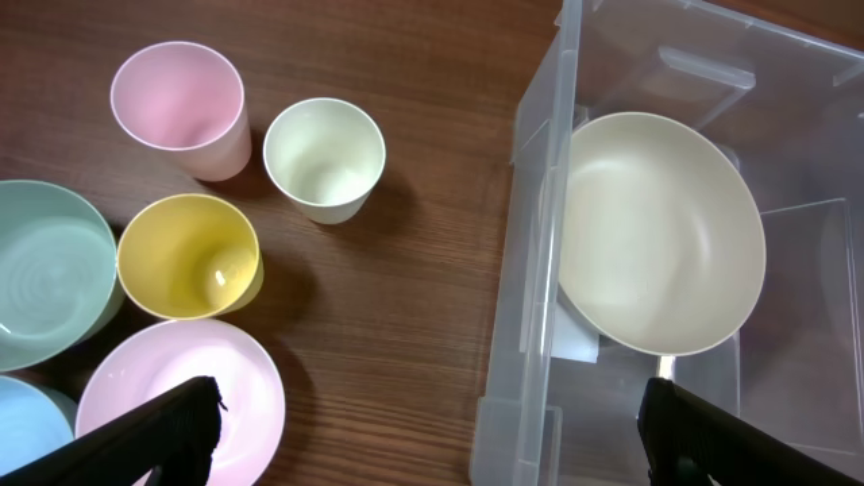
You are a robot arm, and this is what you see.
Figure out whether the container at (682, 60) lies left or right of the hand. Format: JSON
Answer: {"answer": "right"}
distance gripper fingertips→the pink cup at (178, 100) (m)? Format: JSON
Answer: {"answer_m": 0.328}
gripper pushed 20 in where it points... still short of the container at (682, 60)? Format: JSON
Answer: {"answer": false}
